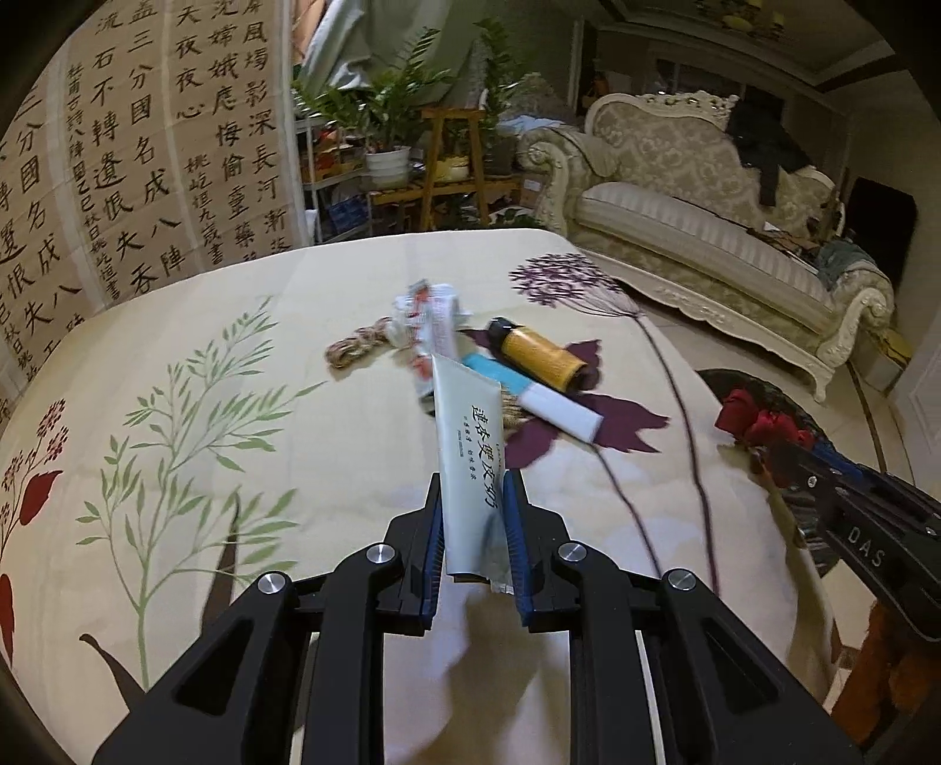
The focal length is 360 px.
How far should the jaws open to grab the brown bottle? 2.4 cm
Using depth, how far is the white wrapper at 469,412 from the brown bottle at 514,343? 9.8 cm
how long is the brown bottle 7.4 cm
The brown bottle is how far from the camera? 21.5 cm
